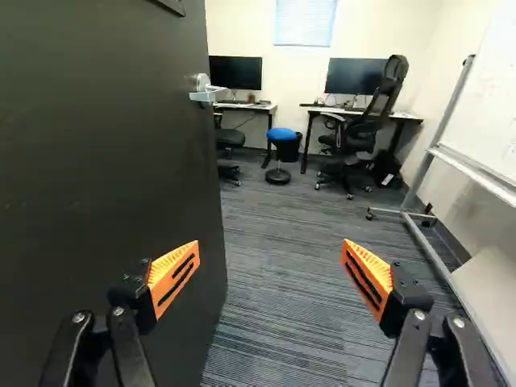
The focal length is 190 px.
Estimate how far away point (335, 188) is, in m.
2.25
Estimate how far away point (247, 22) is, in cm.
228.5
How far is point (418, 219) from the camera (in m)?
1.69
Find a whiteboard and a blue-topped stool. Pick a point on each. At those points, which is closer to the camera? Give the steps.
Whiteboard: at (480, 128), depth: about 100.1 cm
Blue-topped stool: at (285, 139), depth: about 194.6 cm
Compare the depths: 100.1 < 194.6
Closer to the camera: whiteboard
